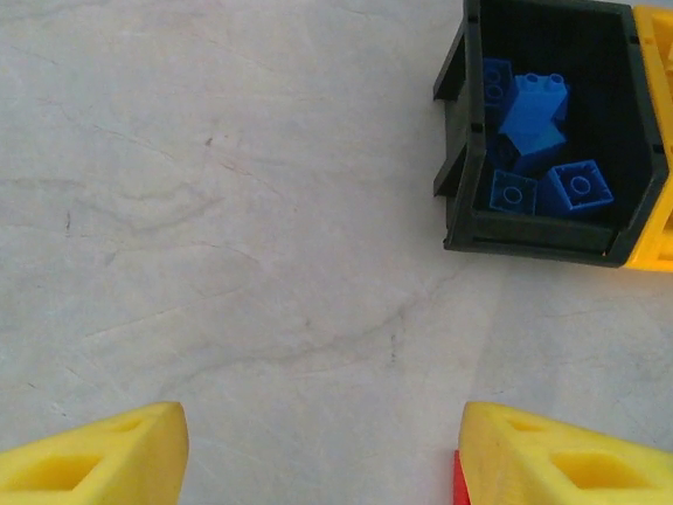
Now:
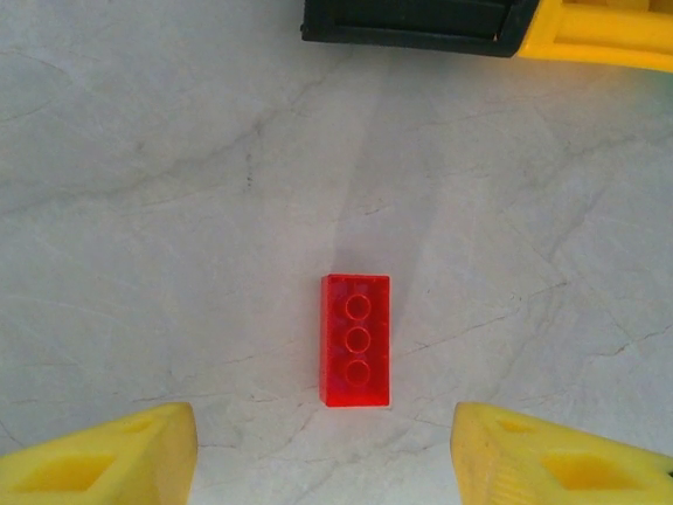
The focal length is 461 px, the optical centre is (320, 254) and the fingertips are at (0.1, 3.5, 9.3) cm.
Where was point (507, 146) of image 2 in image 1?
[619, 340]
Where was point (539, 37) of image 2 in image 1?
[644, 254]
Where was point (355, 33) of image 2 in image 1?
[488, 246]
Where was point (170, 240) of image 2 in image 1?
[326, 403]
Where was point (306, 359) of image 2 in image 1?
out of view
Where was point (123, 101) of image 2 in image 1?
[298, 286]
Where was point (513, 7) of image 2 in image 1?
[620, 232]
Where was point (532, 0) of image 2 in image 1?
[637, 227]
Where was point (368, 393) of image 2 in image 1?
out of view
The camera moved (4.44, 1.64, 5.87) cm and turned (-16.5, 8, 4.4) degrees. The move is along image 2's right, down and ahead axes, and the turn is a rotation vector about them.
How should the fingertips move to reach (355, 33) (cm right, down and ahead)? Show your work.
Same point in image 1: (488, 246)
Lens distortion: small
With the camera's turn undone = (488, 246) rotated by (16.5, -8, -4.4) degrees = (418, 101)
Disparity in y = 101 - 33 = 68 px
Pixels from centre = 101 - 254 = -153 px
Depth = (focal length × move down - pixels from centre × move ahead) / disparity = (461 × 1.64 - (-153) × 5.87) / 68 = (756.04 - (-898.11)) / 68 = 1654.15 / 68 = 24.3 cm
Right of the camera = (x - centre x) × depth / focal length = (355 - 320) × 24.3 / 461 = 1.8 cm
Down from the camera = (y - centre y) × depth / focal length = (33 - 254) × 24.3 / 461 = -11.6 cm
Offset = (right, down, depth) - fingertips = (1.8, -11.6, 24.3) - (0.1, 3.5, 9.3) = (1.7, -15.1, 15.0) cm
Between the fingers? no
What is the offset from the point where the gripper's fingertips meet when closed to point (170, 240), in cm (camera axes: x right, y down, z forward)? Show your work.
Same point in image 1: (326, 403)
Lens distortion: small
With the camera's turn undone = (326, 403) rotated by (16.5, -8, -4.4) degrees = (268, 267)
Disparity in x = 268 - 170 = 98 px
Pixels from centre = 268 - 320 = -52 px
Depth = (focal length × move right - pixels from centre × move ahead) / disparity = (461 × 4.44 - (-52) × 5.87) / 98 = (2046.84 - (-305.24)) / 98 = 2352.08 / 98 = 24.0 cm
Right of the camera = (x - centre x) × depth / focal length = (170 - 320) × 24.0 / 461 = -7.8 cm
Down from the camera = (y - centre y) × depth / focal length = (240 - 254) × 24.0 / 461 = -0.7 cm
Offset = (right, down, depth) - fingertips = (-7.8, -0.7, 24.0) - (0.1, 3.5, 9.3) = (-7.9, -4.2, 14.7) cm
Between the fingers? no
